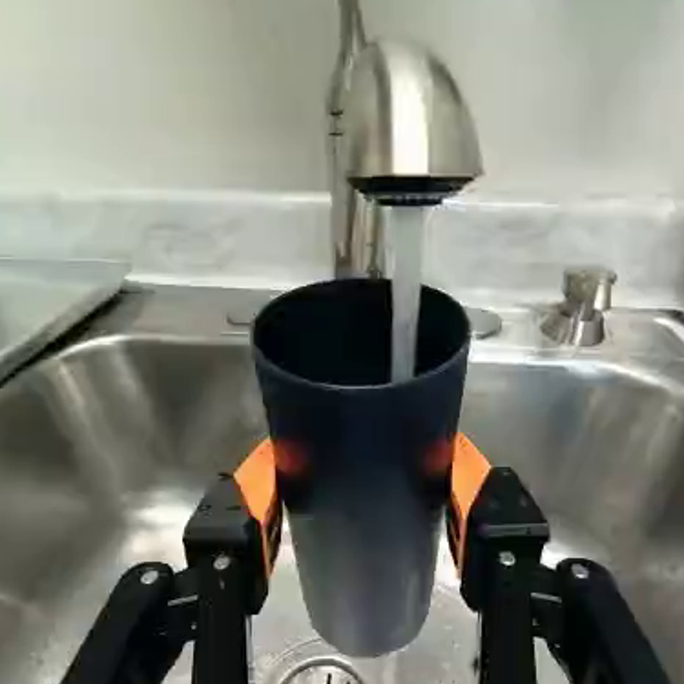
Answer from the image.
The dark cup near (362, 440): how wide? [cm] 6.0 cm.
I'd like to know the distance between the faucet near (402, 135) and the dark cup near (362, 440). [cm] 10.0 cm.
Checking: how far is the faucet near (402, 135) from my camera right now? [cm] 14.2 cm.
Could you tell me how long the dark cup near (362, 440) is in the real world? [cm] 16.0 cm.
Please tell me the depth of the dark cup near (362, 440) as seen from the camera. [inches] 5.0 in.
